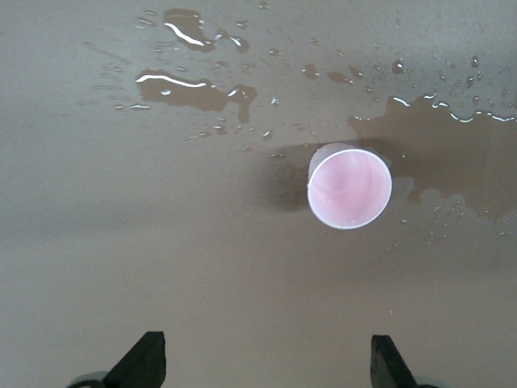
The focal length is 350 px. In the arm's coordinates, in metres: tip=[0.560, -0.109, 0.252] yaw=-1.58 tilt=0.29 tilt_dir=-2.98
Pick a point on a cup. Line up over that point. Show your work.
Cup: pixel (349, 177)
Where the gripper would land: (269, 193)
Gap right in the picture ≈ 0.090 m
Gap up in the picture ≈ 0.019 m
Picture right, in the arm's axes = (cos(yaw), sin(yaw)) = (cos(-1.58), sin(-1.58)) = (-0.009, -1.000)
Picture up, in the arm's axes = (-sin(yaw), cos(yaw)) = (1.000, -0.009)
Move = gap right · picture right + gap up · picture up = 0.090 · (-0.009, -1.000) + 0.019 · (1.000, -0.009) = (0.018, -0.090) m
Target = tip + move = (0.560, -0.109) + (0.018, -0.090) = (0.578, -0.199) m
Length of the move = √(0.018² + (-0.090)²) = 0.092 m
Lined up before moving (within 0.02 m)? 0.092 ≥ 0.02, so no
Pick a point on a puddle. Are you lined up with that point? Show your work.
Puddle: pixel (500, 162)
Where the gripper would land: (269, 193)
Gap right in the picture ≈ 0.270 m
Gap up in the picture ≈ 0.028 m
Picture right, in the arm's axes = (cos(yaw), sin(yaw)) = (cos(-1.58), sin(-1.58)) = (-0.009, -1.000)
Picture up, in the arm's axes = (-sin(yaw), cos(yaw)) = (1.000, -0.009)
Move = gap right · picture right + gap up · picture up = 0.270 · (-0.009, -1.000) + 0.028 · (1.000, -0.009) = (0.026, -0.270) m
Target = tip + move = (0.560, -0.109) + (0.026, -0.270) = (0.586, -0.379) m
Length of the move = √(0.026² + (-0.270)²) = 0.271 m
Lined up (within 0.02 m)? 0.271 ≥ 0.02, so no
